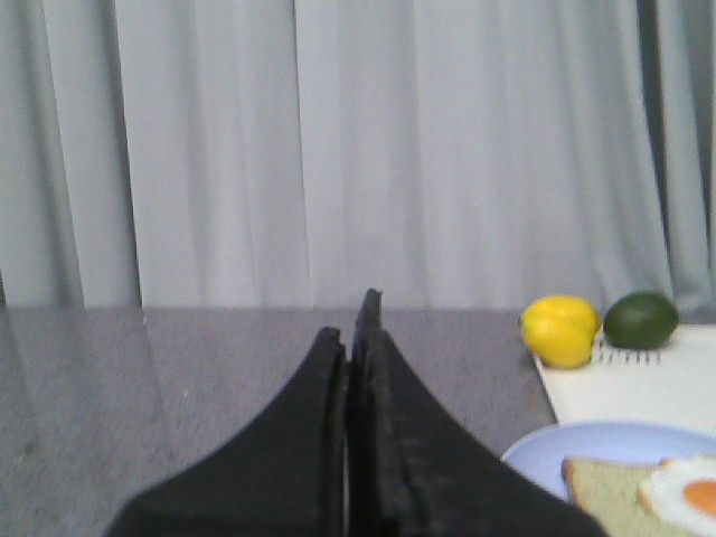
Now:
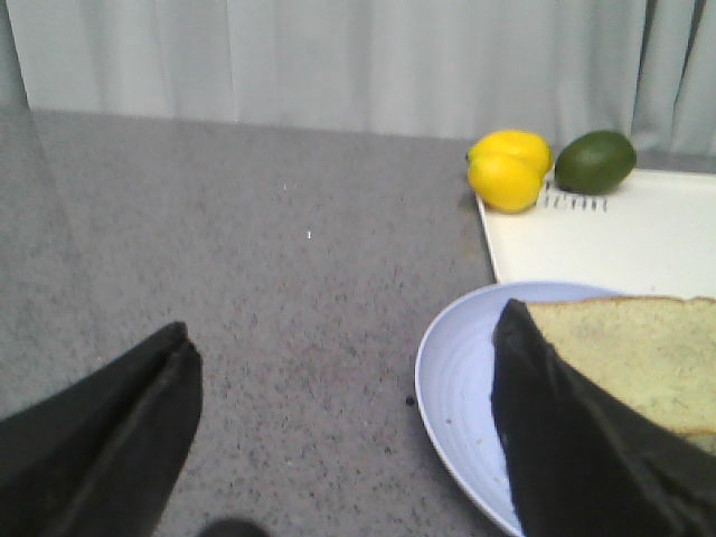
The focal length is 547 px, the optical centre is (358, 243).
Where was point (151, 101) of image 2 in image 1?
[242, 294]
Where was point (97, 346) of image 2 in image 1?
hidden
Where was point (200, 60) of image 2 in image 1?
[284, 258]
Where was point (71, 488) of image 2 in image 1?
on the gripper
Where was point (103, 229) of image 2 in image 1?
[207, 399]
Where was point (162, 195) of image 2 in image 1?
[254, 368]
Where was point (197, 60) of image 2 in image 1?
[281, 258]
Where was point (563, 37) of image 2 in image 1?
[590, 217]
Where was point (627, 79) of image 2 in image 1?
[657, 248]
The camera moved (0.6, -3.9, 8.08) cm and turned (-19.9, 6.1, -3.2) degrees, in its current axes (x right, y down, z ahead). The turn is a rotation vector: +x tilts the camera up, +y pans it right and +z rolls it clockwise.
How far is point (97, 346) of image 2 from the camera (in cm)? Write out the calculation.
Same point in image 1: hidden, so can't triangulate
Depth by eye ≈ 38.3 cm
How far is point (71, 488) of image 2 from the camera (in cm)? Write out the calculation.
Same point in image 1: it moves with the camera, so can't triangulate
Depth by eye ≈ 6.8 cm
